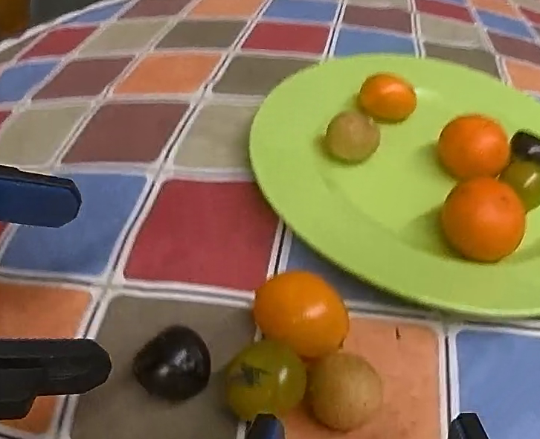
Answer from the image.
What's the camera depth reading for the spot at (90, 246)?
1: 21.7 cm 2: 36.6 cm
1
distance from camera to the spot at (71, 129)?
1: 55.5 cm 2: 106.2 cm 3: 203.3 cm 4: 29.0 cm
4
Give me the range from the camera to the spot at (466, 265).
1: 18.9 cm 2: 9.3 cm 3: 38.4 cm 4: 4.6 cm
1
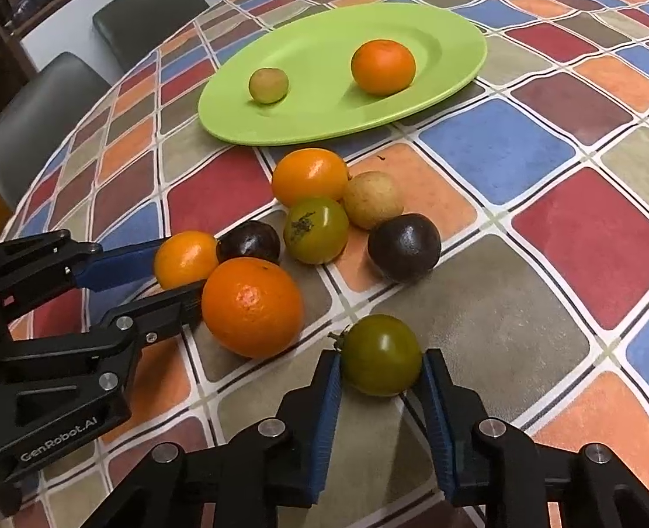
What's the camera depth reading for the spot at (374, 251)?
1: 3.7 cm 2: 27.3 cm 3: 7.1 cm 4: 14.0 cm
4
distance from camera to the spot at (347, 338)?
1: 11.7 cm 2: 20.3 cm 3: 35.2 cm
1
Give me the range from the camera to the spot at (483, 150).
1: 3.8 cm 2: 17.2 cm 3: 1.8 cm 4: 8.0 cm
2
